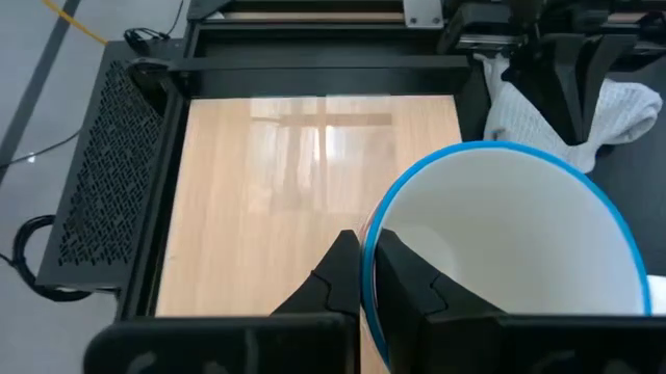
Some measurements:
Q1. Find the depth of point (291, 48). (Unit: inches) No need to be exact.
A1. Roughly 18 inches.

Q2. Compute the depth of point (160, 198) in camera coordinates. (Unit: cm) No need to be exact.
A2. 36 centimeters or so.

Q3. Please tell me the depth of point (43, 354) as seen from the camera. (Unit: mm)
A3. Point (43, 354) sits about 1053 millimeters away.

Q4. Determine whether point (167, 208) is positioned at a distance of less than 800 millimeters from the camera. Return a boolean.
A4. True

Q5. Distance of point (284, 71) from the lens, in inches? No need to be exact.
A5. Point (284, 71) sits about 9 inches away.

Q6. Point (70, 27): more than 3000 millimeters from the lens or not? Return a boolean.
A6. False

